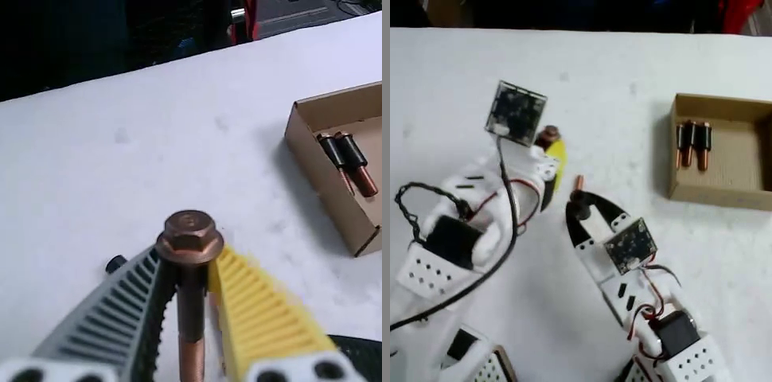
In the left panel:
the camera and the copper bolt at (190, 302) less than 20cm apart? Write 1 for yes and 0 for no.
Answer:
1
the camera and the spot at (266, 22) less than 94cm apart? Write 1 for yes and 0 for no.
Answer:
0
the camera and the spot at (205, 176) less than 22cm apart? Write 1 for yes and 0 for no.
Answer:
0
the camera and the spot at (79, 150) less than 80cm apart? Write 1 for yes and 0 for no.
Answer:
1
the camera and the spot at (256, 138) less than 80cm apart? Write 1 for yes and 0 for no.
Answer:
1
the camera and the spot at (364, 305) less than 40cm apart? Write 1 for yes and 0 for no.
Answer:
1
